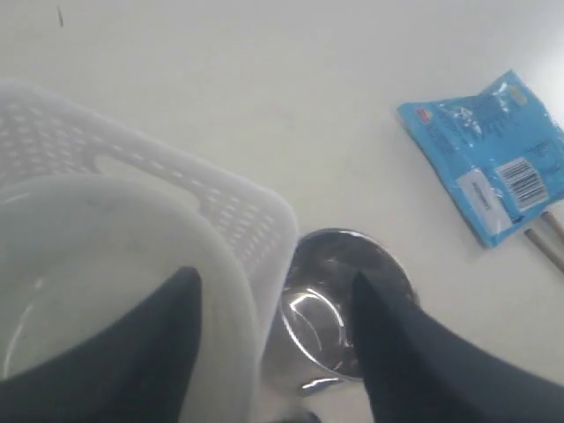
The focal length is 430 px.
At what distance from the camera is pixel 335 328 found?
10.40 inches

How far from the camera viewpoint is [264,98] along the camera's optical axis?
342 millimetres

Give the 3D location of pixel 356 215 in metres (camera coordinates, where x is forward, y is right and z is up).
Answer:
(0.311, 0.054, -0.017)

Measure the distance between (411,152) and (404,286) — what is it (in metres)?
0.175

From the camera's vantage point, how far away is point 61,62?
0.306 m

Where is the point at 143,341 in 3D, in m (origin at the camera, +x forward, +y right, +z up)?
(0.076, -0.024, -0.026)

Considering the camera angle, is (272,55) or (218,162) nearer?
(218,162)

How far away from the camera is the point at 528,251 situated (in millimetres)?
339

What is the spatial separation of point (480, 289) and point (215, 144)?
0.214 m

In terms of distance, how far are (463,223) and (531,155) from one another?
75 mm

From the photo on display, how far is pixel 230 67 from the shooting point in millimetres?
349

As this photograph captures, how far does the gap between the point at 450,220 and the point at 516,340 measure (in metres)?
0.092

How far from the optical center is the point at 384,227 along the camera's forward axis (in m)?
0.312

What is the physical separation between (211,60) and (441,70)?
224 millimetres

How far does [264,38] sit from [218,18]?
43 millimetres

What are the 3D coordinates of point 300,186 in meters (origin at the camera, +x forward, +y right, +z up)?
(0.309, 0.014, 0.004)

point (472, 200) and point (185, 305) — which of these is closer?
point (185, 305)

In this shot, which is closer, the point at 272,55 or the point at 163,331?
the point at 163,331

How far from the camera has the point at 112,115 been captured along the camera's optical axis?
0.295 m

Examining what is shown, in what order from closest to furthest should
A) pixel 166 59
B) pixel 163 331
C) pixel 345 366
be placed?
pixel 163 331 < pixel 345 366 < pixel 166 59

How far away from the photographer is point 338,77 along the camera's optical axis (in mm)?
378

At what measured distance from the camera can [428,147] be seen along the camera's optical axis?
0.351 metres

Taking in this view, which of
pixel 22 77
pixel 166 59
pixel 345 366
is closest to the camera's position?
pixel 345 366
